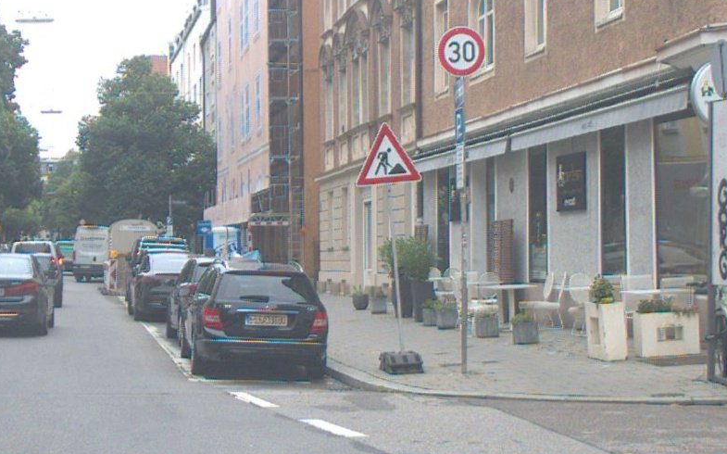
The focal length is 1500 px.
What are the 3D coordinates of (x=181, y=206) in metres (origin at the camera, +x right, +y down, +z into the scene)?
(-9.70, -1.08, 79.10)

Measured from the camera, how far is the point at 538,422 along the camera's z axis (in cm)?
1384

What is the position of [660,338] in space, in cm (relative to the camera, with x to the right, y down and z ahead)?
(374, 136, 1952)

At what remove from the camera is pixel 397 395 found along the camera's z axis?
1678 centimetres

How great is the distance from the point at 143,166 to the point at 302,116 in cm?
2495

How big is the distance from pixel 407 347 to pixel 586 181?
14.4 ft

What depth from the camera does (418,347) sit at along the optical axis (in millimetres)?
22786

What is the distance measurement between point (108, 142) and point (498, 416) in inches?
2593

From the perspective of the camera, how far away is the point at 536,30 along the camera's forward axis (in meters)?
28.2

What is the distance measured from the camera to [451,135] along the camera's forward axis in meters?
33.4

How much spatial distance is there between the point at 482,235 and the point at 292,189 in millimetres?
22726

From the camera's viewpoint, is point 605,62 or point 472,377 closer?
point 472,377

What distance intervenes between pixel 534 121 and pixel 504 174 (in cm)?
243

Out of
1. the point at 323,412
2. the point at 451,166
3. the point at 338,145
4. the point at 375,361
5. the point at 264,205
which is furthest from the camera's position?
the point at 264,205

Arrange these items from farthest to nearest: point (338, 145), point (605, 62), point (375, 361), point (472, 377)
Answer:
point (338, 145) → point (605, 62) → point (375, 361) → point (472, 377)

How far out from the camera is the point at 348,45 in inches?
1764

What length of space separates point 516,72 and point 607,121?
5911 millimetres

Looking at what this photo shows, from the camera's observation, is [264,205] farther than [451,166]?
Yes

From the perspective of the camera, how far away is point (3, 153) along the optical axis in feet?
210

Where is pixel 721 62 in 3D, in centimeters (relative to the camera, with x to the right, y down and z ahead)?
(383, -168, 1670)

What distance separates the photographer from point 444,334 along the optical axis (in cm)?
2554

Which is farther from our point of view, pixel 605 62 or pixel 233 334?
pixel 605 62

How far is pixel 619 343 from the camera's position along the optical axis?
19274 mm
